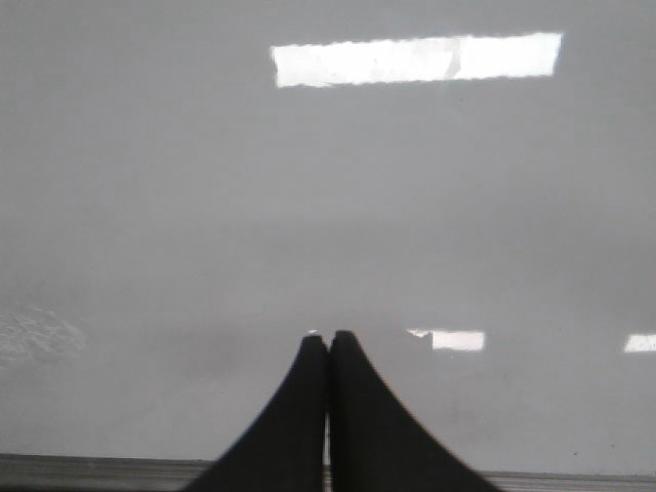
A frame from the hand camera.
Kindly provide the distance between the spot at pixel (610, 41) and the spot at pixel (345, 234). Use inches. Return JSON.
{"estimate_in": 8.0}

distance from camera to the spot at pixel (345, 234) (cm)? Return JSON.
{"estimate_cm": 31.5}

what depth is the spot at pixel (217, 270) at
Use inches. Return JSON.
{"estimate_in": 12.5}

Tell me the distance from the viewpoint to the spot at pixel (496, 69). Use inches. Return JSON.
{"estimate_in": 12.5}

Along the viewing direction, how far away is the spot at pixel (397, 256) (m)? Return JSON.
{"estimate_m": 0.311}

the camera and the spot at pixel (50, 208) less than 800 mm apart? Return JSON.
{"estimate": true}

